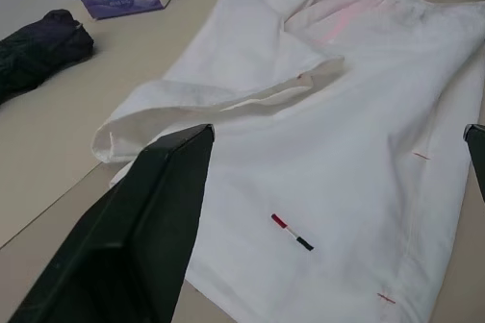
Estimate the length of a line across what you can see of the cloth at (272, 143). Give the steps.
True size ≈ 27.1 cm
Edges: (115, 110), (464, 184)
Size in pixels = √((464 - 115)² + (184 - 110)²) = 357 px
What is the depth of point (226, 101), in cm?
31.8
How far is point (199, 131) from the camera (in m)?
0.093
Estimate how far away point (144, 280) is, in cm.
6.2
